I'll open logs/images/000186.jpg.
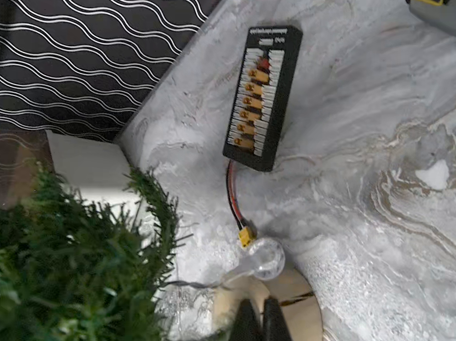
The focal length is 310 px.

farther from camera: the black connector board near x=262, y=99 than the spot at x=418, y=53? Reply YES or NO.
YES

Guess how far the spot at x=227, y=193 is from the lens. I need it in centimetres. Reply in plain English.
Depth: 37 cm.

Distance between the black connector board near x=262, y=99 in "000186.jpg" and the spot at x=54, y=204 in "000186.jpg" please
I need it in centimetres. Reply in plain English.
Around 21 cm.

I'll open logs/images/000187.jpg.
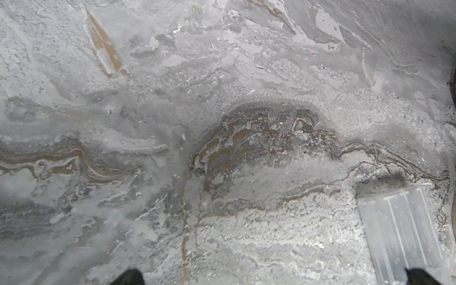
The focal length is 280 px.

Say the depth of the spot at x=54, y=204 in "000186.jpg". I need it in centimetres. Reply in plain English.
It's 19 cm away.

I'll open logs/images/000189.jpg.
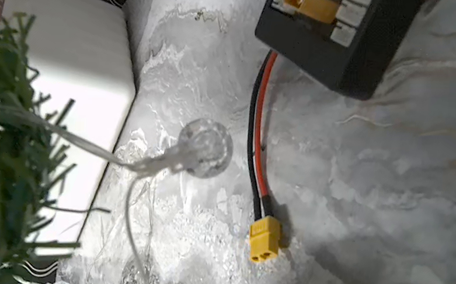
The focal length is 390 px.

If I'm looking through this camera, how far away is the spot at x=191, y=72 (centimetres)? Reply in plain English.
30 cm, roughly.

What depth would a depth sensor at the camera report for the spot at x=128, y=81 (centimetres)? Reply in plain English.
Roughly 42 cm from the viewpoint.

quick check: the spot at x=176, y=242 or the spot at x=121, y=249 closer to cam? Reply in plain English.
Pretty sure it's the spot at x=176, y=242.

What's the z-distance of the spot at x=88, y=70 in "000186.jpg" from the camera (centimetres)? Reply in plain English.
Depth: 57 cm.

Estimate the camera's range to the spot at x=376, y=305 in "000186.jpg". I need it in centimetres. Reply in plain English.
The depth is 23 cm.

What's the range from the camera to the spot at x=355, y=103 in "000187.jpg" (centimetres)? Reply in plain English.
The spot at x=355, y=103 in "000187.jpg" sits about 23 cm away.

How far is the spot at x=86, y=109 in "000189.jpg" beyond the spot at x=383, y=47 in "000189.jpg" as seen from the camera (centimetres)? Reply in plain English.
Approximately 26 cm.

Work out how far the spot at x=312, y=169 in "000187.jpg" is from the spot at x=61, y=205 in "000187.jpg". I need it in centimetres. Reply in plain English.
Somewhere around 17 cm.

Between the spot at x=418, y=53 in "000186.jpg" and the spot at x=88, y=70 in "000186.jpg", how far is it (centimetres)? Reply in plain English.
Around 53 cm, point to point.

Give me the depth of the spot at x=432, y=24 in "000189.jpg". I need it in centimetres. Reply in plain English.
The camera is 13 cm from the spot at x=432, y=24 in "000189.jpg".

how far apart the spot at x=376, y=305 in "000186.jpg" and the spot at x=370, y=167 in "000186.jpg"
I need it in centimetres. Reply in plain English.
Close to 10 cm.

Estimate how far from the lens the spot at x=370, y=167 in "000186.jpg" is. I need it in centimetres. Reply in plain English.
I'd say 24 cm.

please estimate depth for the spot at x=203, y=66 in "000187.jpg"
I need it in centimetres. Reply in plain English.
About 22 cm.

